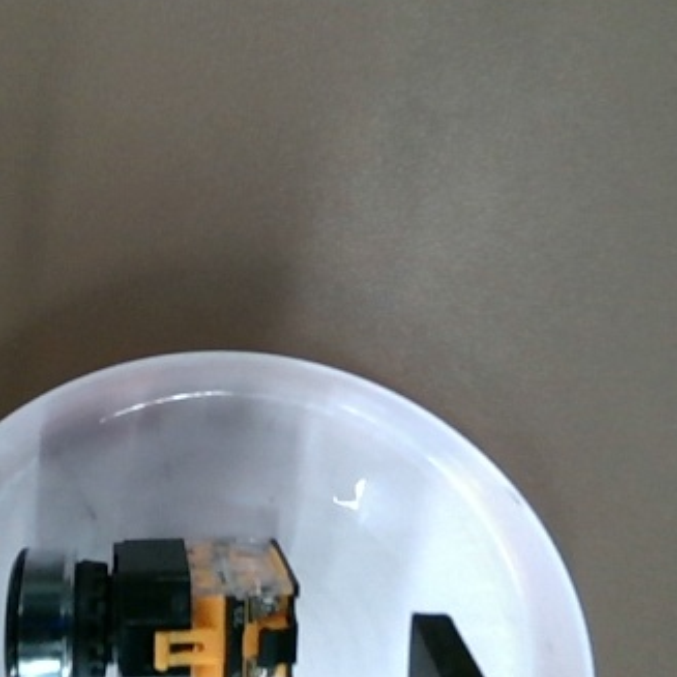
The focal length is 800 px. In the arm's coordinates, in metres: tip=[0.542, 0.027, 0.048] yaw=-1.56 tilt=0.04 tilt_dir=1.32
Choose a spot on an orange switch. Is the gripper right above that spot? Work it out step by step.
Orange switch: at (158, 620)
Going straight down, the gripper lands at: (190, 591)
Error right in the image ≈ -0.007 m
Error up in the image ≈ -0.006 m
Image right, in the arm's axes = (cos(yaw), sin(yaw)) = (cos(-1.56), sin(-1.56)) = (0.011, -1.000)
Image up, in the arm's axes = (-sin(yaw), cos(yaw)) = (1.000, 0.011)
Move = error right × image right + error up × image up = -0.007 × (0.011, -1.000) + (-0.006) × (1.000, 0.011) = (-0.006, 0.007) m
Target = tip + move = (0.542, 0.027) + (-0.006, 0.007) = (0.536, 0.034) m
Distance to move = √((-0.006)² + 0.007²) = 0.009 m
Lined up (within 0.02 m)? 0.009 < 0.02, so yes
